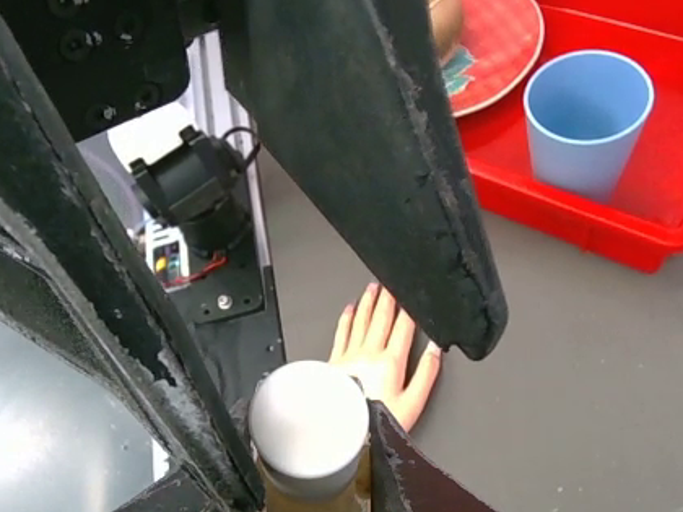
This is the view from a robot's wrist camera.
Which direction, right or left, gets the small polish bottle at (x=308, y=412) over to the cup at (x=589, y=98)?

right

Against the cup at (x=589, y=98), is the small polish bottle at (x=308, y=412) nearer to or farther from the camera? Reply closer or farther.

closer

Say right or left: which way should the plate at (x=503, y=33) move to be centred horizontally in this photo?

left

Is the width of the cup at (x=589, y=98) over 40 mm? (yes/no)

yes

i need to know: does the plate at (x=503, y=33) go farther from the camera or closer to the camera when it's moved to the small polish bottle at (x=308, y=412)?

closer

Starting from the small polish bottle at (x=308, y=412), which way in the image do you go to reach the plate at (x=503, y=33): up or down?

up

